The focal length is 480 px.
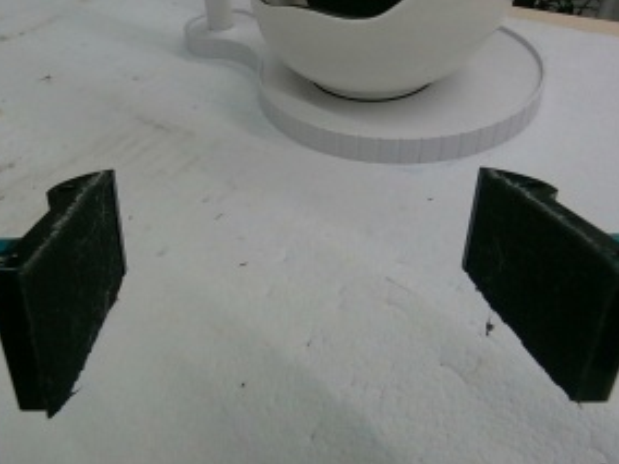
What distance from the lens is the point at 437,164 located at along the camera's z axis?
24.3cm

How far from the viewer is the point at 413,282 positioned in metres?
0.191

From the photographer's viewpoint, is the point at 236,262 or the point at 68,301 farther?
the point at 236,262

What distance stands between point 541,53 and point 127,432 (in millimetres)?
294

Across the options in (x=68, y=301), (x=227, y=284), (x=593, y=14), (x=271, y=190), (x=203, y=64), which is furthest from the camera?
(x=593, y=14)

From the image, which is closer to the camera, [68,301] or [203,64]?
[68,301]

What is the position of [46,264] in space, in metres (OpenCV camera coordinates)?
(-0.044, 0.005, 0.074)

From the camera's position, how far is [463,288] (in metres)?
0.188

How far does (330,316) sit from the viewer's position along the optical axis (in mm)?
180

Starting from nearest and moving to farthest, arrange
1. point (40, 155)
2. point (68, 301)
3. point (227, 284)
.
point (68, 301) < point (227, 284) < point (40, 155)

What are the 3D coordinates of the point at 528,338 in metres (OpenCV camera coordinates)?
(0.041, 0.020, 0.095)

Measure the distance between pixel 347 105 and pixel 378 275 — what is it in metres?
0.111

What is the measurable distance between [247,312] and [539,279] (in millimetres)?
115

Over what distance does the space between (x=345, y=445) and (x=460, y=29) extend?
18.1 centimetres

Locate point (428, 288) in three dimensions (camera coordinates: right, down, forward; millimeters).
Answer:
(45, 22, 188)

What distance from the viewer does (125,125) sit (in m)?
0.284

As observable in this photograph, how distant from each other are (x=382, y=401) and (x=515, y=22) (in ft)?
1.031

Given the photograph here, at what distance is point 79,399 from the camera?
0.158m

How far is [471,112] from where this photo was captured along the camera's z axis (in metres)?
0.253

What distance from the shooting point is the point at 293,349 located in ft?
0.561

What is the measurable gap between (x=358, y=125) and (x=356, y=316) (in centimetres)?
11.0

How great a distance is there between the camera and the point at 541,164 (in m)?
0.239

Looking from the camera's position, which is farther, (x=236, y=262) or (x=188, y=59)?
(x=188, y=59)
